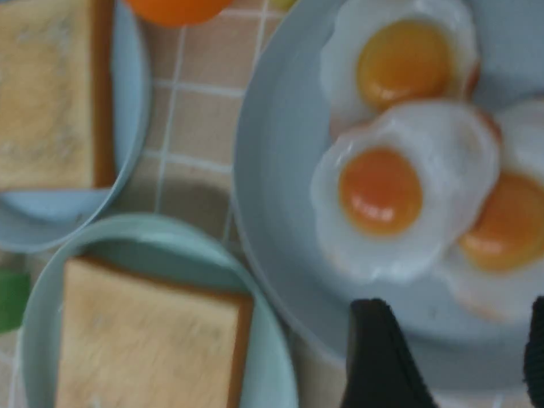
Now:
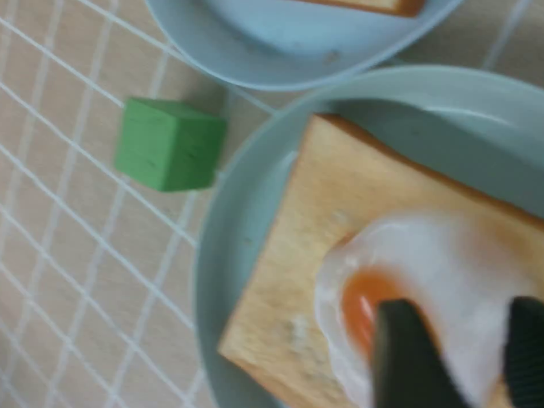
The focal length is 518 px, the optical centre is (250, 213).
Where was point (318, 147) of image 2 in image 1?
[74, 278]
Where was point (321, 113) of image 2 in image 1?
[76, 255]
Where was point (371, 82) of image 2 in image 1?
[93, 231]
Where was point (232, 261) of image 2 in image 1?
[52, 373]
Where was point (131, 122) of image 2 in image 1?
out of view
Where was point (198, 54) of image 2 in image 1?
out of view
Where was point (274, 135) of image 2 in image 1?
[52, 277]
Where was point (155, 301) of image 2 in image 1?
out of view
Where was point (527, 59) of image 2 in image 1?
[174, 198]
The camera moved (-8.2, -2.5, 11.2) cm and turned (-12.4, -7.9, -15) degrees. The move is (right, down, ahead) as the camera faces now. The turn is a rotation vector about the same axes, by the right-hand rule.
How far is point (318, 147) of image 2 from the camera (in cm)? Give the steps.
Match in image 1: (74, 278)
Lens distortion: small
Without the rotation = (74, 278) rotated by (12.4, 7.9, 15) degrees = (153, 129)
Parallax in x = 153 − 318 = -165 px
Pixels from centre = 153 − 250 = -97 px
Depth = (focal length × move right − pixels from centre × move ahead) / parallax = (518 × (-8.2) − (-97) × 11.2) / (-165) = (-4247.6 − (-1086.4)) / (-165) = -3161.2 / (-165) = 19.2 cm
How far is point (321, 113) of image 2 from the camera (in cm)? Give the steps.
Match in image 1: (76, 255)
Lens distortion: small
Without the rotation = (76, 255) rotated by (12.4, 7.9, 15) degrees = (160, 107)
Parallax in x = 160 − 321 = -161 px
Pixels from centre = 160 − 250 = -90 px
Depth = (focal length × move right − pixels from centre × move ahead) / parallax = (518 × (-8.2) − (-90) × 11.2) / (-161) = (-4247.6 − (-1008)) / (-161) = -3239.6 / (-161) = 20.1 cm
